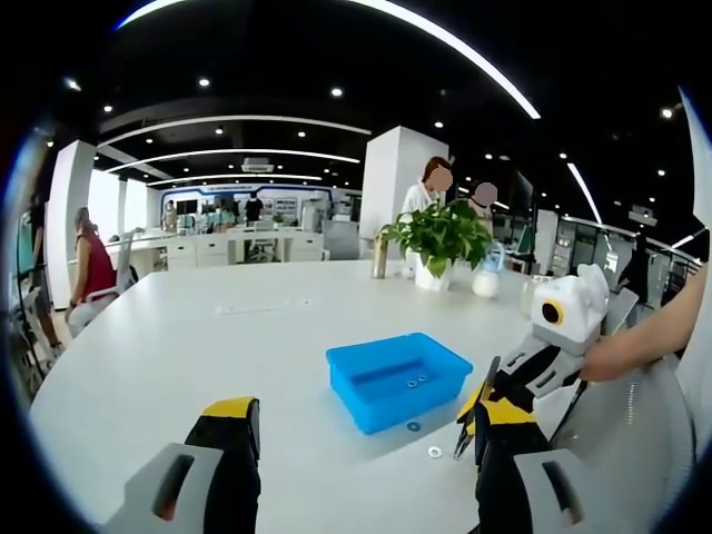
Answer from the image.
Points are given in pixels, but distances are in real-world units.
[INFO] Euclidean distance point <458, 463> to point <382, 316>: 41 centimetres
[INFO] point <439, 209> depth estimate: 75 centimetres
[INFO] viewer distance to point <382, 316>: 58 centimetres
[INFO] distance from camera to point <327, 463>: 19 centimetres
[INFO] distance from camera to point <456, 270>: 125 centimetres
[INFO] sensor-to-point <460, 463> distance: 19 centimetres
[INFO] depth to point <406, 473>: 18 centimetres
